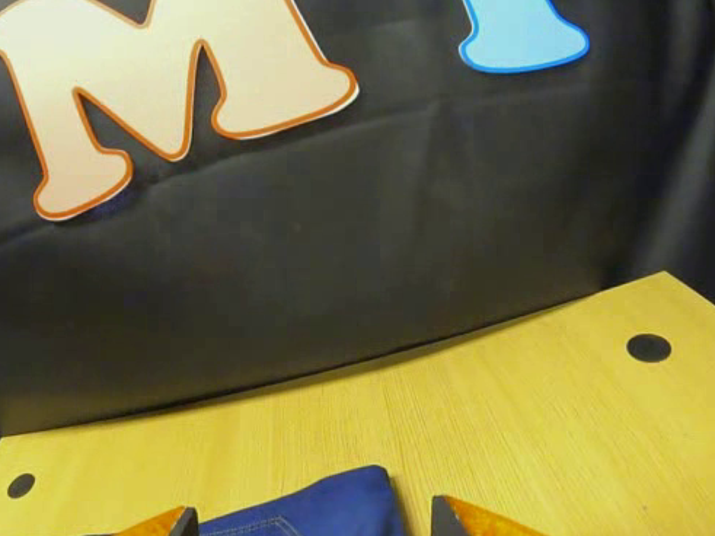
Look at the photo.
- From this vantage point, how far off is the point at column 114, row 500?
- about 17.5 inches
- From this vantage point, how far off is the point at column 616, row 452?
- about 14.2 inches
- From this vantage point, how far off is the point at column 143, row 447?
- about 20.9 inches
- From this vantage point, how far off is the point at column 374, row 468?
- about 15.3 inches
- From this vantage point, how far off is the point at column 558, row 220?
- about 21.3 inches
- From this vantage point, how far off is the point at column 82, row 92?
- about 15.3 inches
